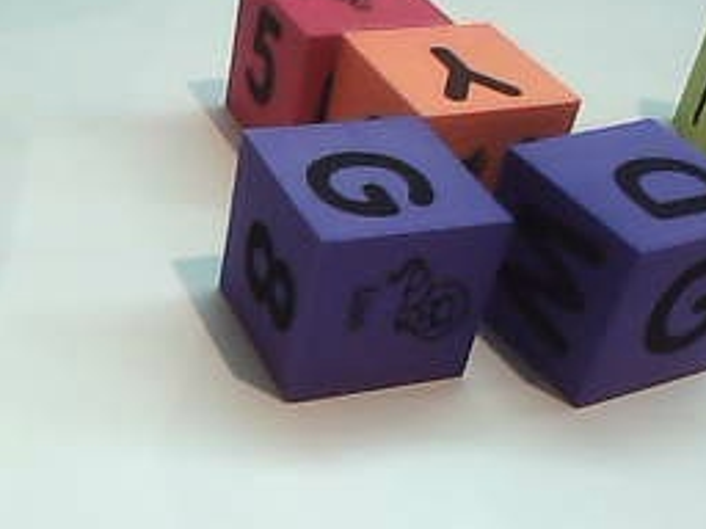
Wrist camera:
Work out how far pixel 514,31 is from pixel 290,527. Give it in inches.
Best guess: 11.6 inches.
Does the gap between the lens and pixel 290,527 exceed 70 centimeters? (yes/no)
no
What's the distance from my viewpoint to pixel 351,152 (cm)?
Looks like 31.6 centimeters.
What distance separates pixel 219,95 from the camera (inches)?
Close to 17.1 inches.
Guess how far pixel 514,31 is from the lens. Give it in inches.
20.4 inches.
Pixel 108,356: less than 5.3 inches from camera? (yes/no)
no
